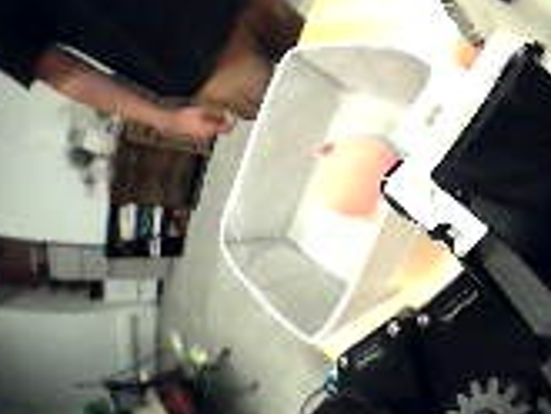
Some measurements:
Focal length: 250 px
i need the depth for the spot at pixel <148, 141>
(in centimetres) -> Approximately 198.4 centimetres
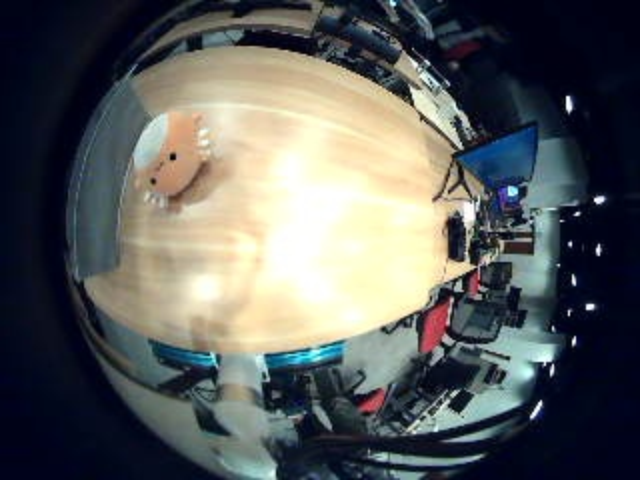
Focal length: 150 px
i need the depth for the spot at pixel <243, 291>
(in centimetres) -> Approximately 21.3 centimetres
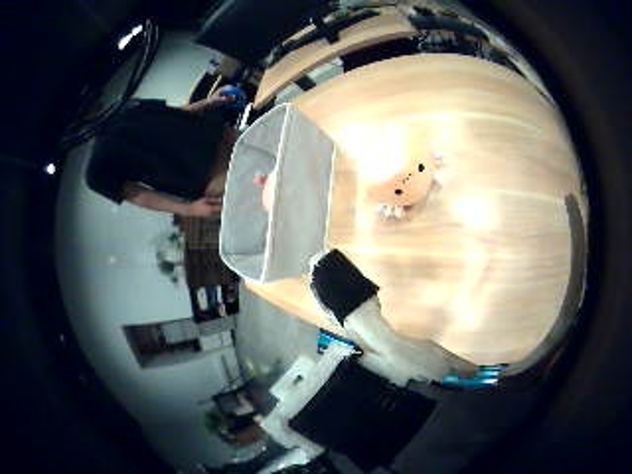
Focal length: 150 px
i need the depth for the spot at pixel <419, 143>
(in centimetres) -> Approximately 14.0 centimetres
